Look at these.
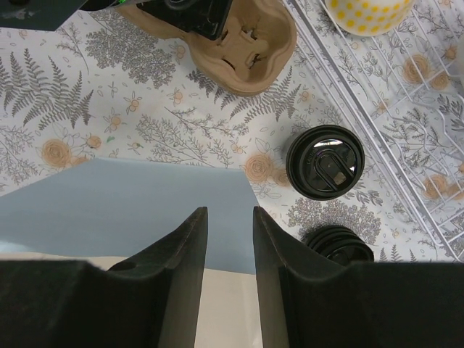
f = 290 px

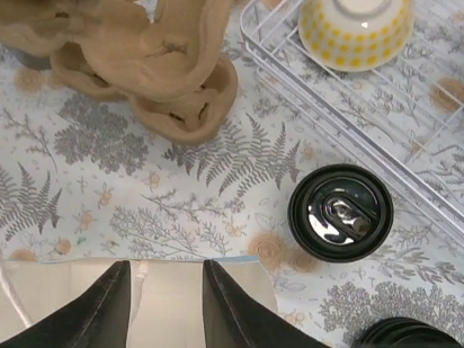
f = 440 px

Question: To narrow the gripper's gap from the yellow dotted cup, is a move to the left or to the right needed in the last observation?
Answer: right

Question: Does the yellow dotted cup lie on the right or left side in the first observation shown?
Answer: right

